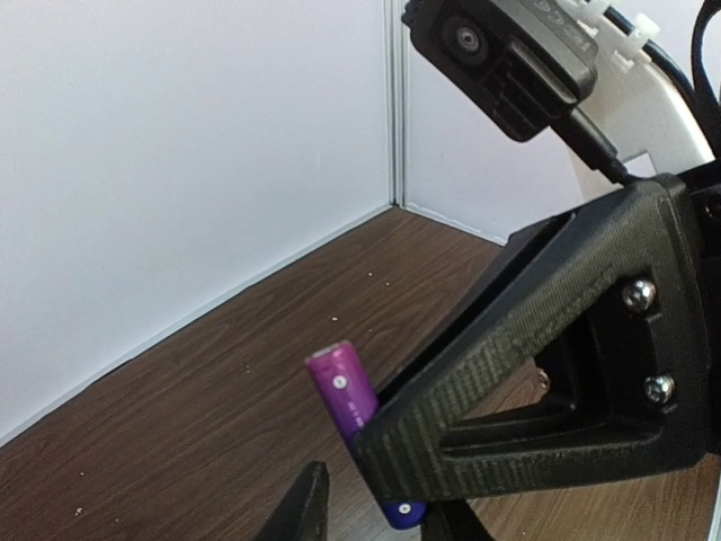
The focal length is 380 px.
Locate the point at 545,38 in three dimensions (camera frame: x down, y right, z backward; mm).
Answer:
(-57, 41, -69)

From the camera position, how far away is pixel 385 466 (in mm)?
64

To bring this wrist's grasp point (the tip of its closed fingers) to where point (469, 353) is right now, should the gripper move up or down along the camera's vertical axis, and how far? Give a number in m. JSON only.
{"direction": "up", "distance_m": 0.040}

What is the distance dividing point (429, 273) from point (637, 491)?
1.419 feet

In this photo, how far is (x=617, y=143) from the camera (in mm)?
88

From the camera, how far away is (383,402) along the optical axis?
0.253ft

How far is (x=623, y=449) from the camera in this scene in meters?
0.06

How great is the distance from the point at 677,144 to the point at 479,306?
0.07 meters

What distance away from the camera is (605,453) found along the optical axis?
61 millimetres

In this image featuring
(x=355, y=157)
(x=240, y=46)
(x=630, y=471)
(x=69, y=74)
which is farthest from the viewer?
(x=355, y=157)

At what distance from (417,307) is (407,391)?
0.47m

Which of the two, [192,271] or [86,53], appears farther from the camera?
[192,271]

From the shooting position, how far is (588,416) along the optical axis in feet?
0.26

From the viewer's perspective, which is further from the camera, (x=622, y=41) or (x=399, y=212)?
(x=399, y=212)

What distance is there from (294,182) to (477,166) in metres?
0.34

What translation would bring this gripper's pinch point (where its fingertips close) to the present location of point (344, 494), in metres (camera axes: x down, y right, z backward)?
(0.148, -0.026, -0.228)

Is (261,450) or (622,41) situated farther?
(261,450)

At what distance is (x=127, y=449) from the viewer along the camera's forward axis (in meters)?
0.35

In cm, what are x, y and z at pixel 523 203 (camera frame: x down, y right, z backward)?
(-14.1, 27.7, -63.8)

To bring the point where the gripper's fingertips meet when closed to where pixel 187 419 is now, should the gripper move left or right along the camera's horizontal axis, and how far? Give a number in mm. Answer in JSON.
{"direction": "left", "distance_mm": 214}

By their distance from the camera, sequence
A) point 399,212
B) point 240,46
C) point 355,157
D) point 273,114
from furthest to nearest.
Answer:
point 399,212 → point 355,157 → point 273,114 → point 240,46

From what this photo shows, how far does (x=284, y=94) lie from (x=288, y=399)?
1.488ft

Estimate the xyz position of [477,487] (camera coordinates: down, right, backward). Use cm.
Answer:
(3.9, 2.1, -6.3)

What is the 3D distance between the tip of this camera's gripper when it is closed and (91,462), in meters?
0.43

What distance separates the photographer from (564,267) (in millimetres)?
62

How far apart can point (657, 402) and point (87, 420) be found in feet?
1.80

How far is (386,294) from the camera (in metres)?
0.56
